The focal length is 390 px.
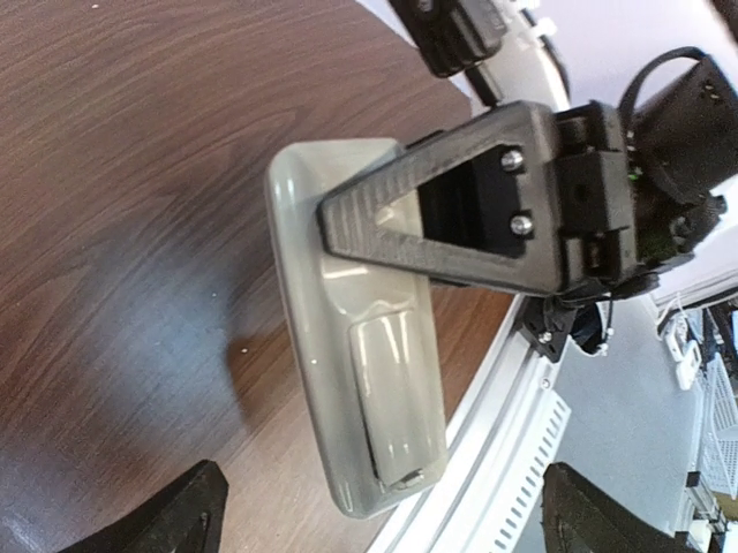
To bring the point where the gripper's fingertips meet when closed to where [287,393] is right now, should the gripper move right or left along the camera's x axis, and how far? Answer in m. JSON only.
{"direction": "left", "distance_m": 0.061}

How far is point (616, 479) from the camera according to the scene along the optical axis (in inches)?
14.56

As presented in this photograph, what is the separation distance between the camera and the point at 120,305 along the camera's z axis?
21.0 cm

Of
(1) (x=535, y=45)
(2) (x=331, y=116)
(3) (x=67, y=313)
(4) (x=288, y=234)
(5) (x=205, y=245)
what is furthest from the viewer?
(2) (x=331, y=116)

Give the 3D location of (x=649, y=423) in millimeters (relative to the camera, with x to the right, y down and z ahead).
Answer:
(387, 194, 439)

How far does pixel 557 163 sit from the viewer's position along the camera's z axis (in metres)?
0.115

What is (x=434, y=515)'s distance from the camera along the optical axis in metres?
0.260

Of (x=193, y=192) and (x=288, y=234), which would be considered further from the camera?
(x=193, y=192)

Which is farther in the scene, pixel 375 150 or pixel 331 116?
pixel 331 116

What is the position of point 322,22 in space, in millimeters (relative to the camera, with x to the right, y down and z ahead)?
(-70, -324, 395)

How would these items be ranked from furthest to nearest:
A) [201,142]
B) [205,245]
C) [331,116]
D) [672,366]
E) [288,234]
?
[672,366] > [331,116] > [201,142] > [205,245] > [288,234]

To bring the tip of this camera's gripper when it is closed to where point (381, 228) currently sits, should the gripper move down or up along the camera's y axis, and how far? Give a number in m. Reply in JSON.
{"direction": "up", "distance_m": 0.069}

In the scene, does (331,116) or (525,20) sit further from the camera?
(331,116)

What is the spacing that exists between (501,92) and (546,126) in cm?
3.8

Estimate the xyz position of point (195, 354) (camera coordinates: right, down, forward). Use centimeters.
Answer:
(-11.6, 4.2, 22.5)

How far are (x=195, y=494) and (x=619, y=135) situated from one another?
0.166 m

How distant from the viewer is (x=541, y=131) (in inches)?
4.37

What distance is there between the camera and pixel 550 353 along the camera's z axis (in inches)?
14.48

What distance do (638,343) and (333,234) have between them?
21.88 inches

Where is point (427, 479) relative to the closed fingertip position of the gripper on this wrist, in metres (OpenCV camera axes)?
(0.016, 0.017, 0.036)

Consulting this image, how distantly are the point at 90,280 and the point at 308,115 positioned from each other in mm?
235

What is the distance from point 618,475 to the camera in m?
0.374

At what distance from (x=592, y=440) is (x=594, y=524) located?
0.380 meters

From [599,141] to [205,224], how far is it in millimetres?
245

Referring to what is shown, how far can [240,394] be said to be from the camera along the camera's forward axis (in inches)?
9.04

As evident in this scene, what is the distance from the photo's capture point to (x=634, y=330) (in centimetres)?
48.6

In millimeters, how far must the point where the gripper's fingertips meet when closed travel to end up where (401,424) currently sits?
29
